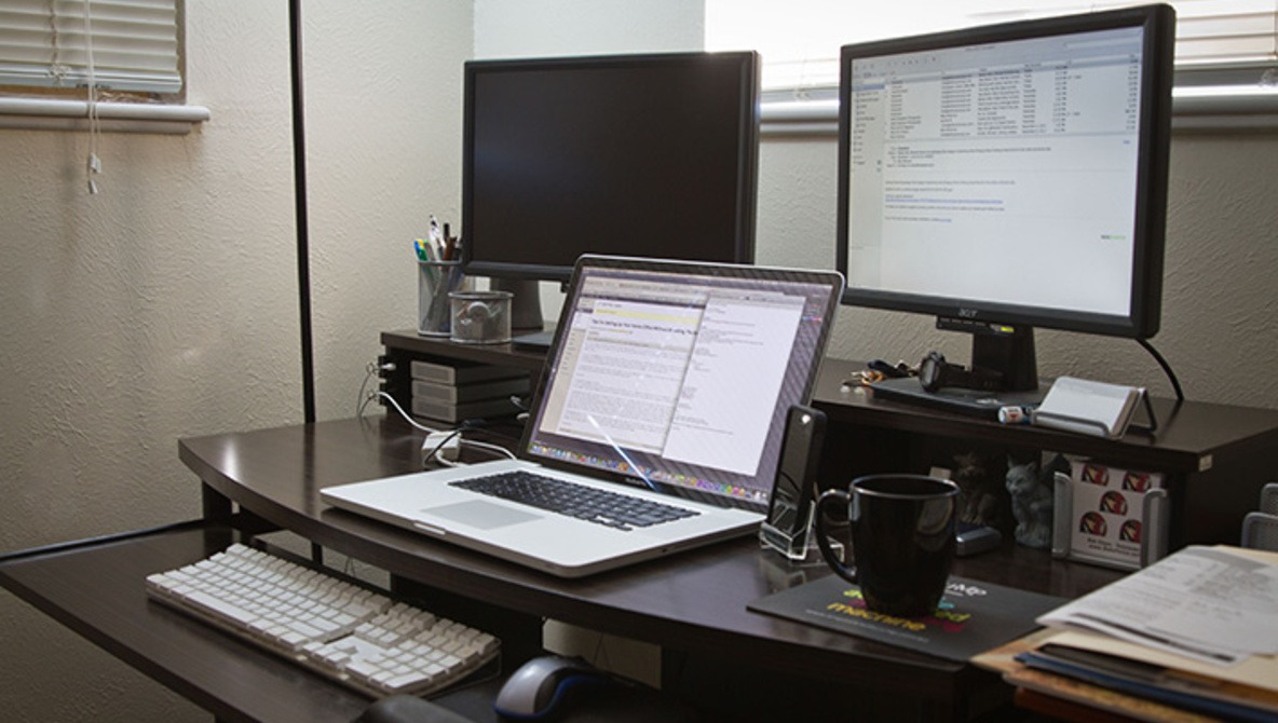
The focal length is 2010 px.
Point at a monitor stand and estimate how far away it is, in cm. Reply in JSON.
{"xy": [956, 397], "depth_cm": 221.0}
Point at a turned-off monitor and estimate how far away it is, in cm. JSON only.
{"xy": [607, 160], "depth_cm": 268.2}
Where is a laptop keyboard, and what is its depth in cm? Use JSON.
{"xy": [575, 500], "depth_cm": 221.0}
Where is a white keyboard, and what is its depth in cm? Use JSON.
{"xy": [325, 621], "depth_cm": 210.3}
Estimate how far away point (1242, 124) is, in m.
2.315
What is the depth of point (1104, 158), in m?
2.089
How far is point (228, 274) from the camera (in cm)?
301.3
